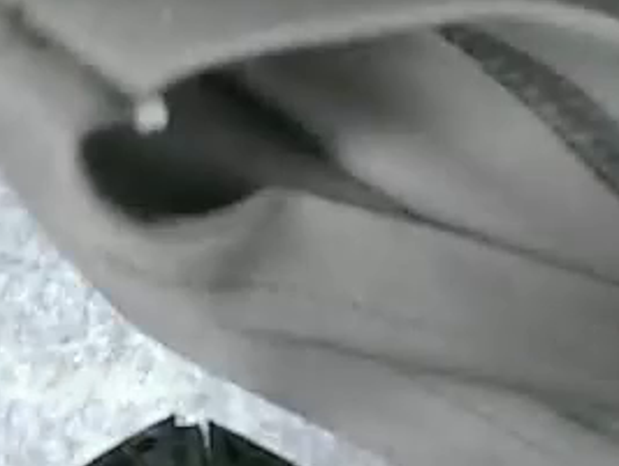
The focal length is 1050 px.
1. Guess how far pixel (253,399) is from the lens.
Close to 5.8 in.
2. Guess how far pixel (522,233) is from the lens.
Close to 5.1 in.
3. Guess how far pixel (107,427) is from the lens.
Close to 5.9 in.
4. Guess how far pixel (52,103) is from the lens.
Close to 4.8 in.
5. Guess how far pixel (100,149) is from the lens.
Close to 4.9 in.
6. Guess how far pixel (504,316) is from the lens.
Close to 5.1 in.
